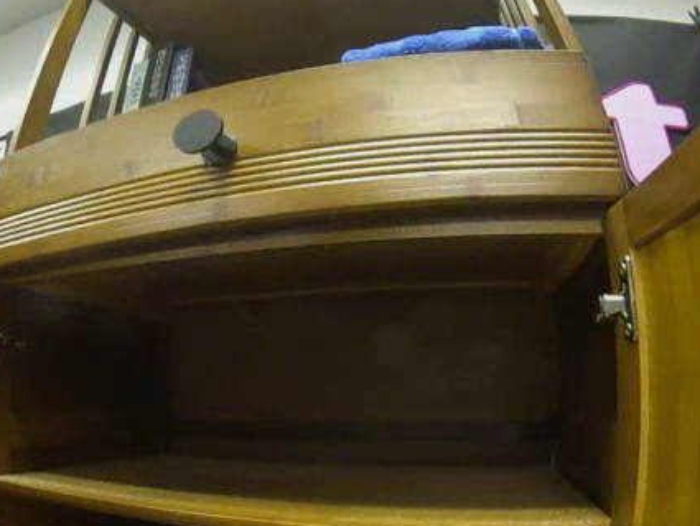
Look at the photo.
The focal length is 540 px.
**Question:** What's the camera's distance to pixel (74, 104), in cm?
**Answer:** 132.4 centimetres

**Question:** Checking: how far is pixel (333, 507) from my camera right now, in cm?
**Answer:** 36.4 centimetres

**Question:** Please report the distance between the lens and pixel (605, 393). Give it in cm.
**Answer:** 35.2 centimetres

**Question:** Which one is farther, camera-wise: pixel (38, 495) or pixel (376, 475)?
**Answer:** pixel (376, 475)

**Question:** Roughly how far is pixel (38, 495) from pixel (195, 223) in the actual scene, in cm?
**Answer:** 31.2 centimetres

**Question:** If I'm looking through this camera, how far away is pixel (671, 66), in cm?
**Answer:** 92.3 centimetres

